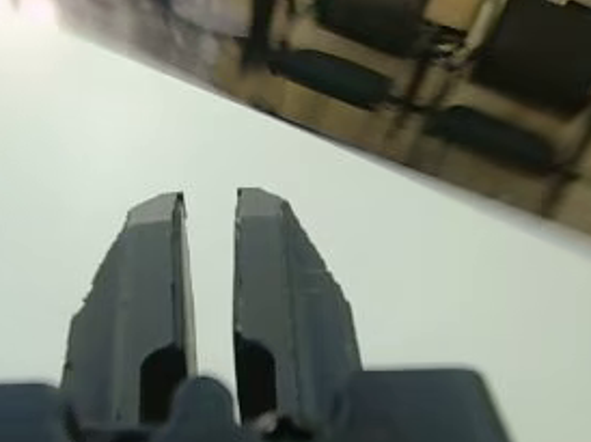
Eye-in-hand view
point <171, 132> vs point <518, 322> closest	Point <518, 322>.
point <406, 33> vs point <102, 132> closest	Point <102, 132>.
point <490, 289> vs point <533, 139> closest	Point <490, 289>.
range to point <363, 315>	401 millimetres.
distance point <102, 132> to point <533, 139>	2132 millimetres.
